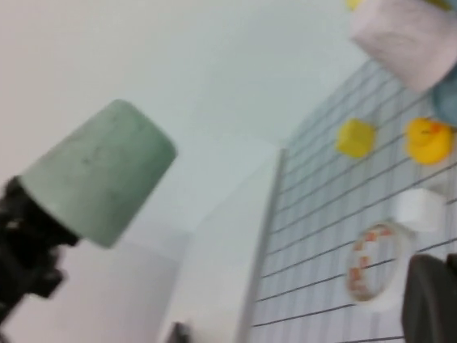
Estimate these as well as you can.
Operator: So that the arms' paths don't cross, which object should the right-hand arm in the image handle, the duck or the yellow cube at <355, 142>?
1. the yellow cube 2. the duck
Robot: 2. the duck
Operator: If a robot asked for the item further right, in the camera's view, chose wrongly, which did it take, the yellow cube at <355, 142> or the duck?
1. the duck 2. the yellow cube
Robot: 2. the yellow cube
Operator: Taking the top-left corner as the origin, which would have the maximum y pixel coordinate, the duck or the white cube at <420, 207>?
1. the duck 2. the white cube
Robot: 2. the white cube
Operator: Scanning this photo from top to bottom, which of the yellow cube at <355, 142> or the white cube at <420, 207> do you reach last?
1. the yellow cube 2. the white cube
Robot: 2. the white cube
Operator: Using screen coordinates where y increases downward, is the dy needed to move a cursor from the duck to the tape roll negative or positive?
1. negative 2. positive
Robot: 2. positive
